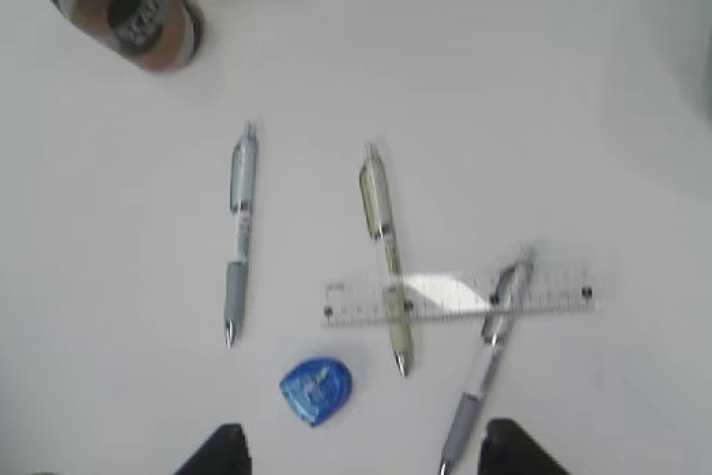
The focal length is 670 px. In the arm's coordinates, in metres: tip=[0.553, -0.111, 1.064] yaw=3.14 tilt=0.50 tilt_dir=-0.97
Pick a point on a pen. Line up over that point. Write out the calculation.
Pen: at (373, 183)
Going straight down, the gripper lands at: (490, 335)
Offset right in the image ~ -0.071 m
Offset up in the image ~ 0.092 m
Image right, in the arm's axes = (cos(yaw), sin(yaw)) = (cos(3.14), sin(3.14)) = (-1.000, 0.002)
Image up, in the arm's axes = (-sin(yaw), cos(yaw)) = (-0.002, -1.000)
Move = offset right * image right + offset up * image up = -0.071 * (-1.000, 0.002) + 0.092 * (-0.002, -1.000) = (0.071, -0.092) m
Goal = tip + move = (0.553, -0.111) + (0.071, -0.092) = (0.624, -0.203) m
Length of the move = sqrt(0.071**2 + (-0.092)**2) = 0.116 m
Lined up to begin with (within 0.02 m)? 0.116 >= 0.02, so no
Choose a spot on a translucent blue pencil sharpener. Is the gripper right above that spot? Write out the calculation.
Translucent blue pencil sharpener: at (316, 388)
Going straight down, the gripper lands at: (490, 335)
Offset right in the image ~ -0.104 m
Offset up in the image ~ -0.033 m
Image right, in the arm's axes = (cos(yaw), sin(yaw)) = (cos(3.14), sin(3.14)) = (-1.000, 0.002)
Image up, in the arm's axes = (-sin(yaw), cos(yaw)) = (-0.002, -1.000)
Move = offset right * image right + offset up * image up = -0.104 * (-1.000, 0.002) + (-0.033) * (-0.002, -1.000) = (0.104, 0.033) m
Goal = tip + move = (0.553, -0.111) + (0.104, 0.033) = (0.657, -0.078) m
Length of the move = sqrt(0.104**2 + 0.033**2) = 0.109 m
Lined up (within 0.02 m)? 0.109 >= 0.02, so no
